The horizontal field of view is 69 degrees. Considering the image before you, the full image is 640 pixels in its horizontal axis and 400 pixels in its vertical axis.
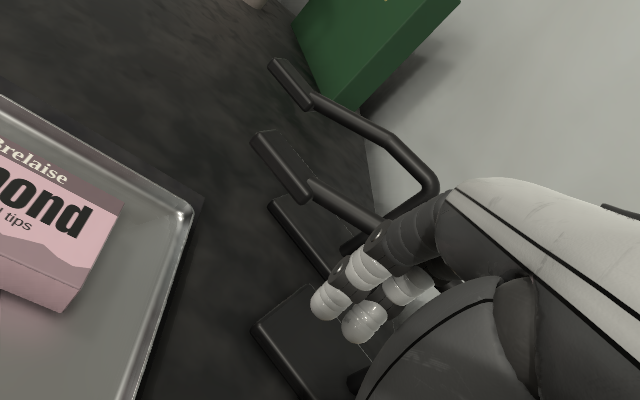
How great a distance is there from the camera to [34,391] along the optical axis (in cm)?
21.3

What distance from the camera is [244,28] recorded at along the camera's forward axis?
70.4cm

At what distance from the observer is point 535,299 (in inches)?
3.01

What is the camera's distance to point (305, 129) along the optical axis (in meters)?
0.617

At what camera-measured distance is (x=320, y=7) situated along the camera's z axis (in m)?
0.815

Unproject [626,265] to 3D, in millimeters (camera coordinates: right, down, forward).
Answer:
(43, 9, 66)

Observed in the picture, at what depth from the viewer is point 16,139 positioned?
11.56 inches

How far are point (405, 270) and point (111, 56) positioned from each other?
0.374 m

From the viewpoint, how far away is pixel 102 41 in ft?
1.422

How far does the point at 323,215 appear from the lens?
1.555 feet

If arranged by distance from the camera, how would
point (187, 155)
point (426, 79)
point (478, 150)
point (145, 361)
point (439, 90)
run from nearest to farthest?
point (145, 361), point (187, 155), point (478, 150), point (439, 90), point (426, 79)

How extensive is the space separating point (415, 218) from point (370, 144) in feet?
2.142

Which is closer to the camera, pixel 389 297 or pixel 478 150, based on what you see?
pixel 389 297

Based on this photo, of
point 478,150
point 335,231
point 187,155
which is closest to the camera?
point 187,155

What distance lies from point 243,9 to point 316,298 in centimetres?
67.2

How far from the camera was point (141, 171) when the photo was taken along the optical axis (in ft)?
1.161

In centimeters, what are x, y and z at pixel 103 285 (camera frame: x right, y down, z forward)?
(-12.4, 4.9, 27.0)

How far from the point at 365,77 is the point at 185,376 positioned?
53.4 cm

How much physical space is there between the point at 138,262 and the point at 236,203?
129mm

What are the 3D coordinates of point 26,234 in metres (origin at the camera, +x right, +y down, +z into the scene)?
(-0.143, 0.017, 0.228)

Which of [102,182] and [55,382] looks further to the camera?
[102,182]

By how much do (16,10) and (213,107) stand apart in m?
0.184

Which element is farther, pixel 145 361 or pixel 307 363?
pixel 307 363
